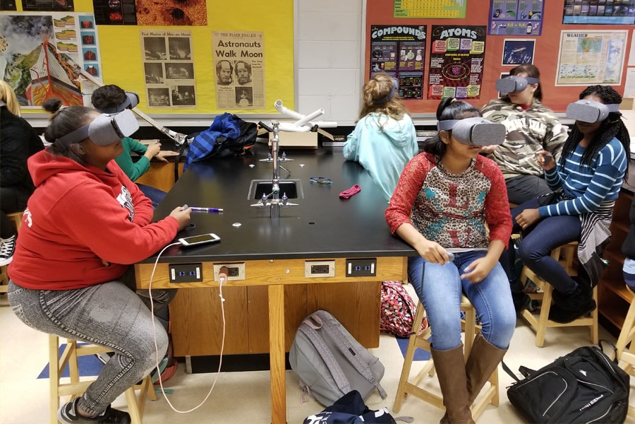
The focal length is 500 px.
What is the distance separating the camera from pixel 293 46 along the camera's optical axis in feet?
12.0

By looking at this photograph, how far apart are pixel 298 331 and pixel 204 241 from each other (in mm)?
682

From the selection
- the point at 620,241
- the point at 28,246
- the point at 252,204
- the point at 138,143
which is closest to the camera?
the point at 28,246

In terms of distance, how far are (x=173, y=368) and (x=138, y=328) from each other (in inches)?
27.8

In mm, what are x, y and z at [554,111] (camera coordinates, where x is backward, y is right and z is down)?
(-3896, 1860, -790)

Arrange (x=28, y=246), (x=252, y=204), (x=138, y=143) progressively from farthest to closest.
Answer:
(x=138, y=143) → (x=252, y=204) → (x=28, y=246)

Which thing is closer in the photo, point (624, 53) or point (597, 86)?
point (597, 86)

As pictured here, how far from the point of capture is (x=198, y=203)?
2.20 m

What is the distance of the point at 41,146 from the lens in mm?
2926

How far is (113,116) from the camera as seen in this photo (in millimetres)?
1593

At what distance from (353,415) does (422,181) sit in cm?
89

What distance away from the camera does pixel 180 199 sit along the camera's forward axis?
2.24 meters

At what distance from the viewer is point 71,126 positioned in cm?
157

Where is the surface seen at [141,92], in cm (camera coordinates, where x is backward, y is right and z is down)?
(-369, -131, -89)

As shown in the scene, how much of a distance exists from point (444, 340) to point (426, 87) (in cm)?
254

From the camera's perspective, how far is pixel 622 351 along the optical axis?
84.8 inches

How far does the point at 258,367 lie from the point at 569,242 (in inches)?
63.0

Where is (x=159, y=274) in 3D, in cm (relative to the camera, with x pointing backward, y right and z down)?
(-166, -53, 21)

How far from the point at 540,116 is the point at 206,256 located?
85.3 inches

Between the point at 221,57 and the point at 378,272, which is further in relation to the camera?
the point at 221,57

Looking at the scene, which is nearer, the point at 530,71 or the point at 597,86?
the point at 597,86

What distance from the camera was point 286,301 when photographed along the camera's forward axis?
225cm

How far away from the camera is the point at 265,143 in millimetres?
3734
